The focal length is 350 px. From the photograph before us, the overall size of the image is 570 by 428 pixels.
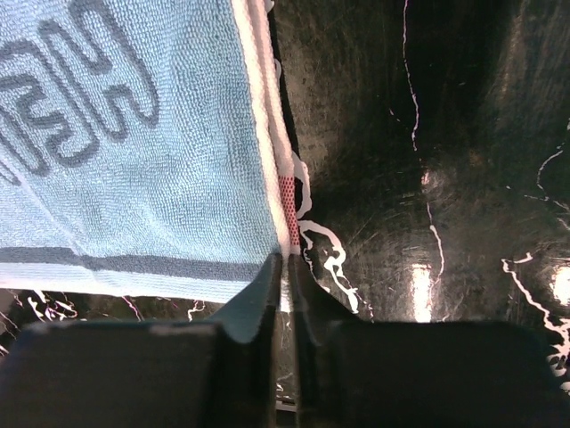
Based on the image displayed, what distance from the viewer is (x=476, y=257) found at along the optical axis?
0.140 m

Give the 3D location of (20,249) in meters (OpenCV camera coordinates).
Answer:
(-0.155, 0.018, 0.200)

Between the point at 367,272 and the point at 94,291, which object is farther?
the point at 94,291

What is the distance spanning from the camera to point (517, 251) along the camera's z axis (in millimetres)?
134

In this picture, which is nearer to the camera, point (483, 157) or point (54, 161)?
point (483, 157)

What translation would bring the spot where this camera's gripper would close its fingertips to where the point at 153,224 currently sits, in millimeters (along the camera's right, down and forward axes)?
(-62, -16, 15)

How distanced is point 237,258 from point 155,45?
0.092m

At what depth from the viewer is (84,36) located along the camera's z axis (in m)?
0.123

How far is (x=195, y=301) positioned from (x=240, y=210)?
0.085 meters

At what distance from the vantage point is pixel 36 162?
161 mm

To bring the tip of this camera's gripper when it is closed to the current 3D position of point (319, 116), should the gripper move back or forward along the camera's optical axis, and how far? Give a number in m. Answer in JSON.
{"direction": "back", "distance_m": 0.023}

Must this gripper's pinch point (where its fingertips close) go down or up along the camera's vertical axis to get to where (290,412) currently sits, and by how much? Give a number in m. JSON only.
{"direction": "down", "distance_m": 0.118}

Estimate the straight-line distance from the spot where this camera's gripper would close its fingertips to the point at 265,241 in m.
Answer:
0.013

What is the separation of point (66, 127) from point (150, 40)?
0.193ft

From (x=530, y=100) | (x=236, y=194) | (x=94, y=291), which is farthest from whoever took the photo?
(x=94, y=291)

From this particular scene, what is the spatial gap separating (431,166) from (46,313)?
0.290 m

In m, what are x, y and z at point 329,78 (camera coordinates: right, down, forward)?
(0.014, -0.047, 0.118)

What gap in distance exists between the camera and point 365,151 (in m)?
0.129

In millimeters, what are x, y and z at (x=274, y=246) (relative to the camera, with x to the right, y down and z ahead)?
(-6, 12, 151)

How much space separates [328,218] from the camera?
0.149 meters

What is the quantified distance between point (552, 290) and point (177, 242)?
0.163 meters

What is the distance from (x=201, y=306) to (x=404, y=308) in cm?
11.4

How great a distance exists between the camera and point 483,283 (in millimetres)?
146

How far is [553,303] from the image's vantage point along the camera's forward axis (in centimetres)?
14.2

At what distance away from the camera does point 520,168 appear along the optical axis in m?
0.117

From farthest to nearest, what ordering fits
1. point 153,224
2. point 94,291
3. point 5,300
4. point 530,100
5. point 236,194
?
point 5,300, point 94,291, point 153,224, point 236,194, point 530,100
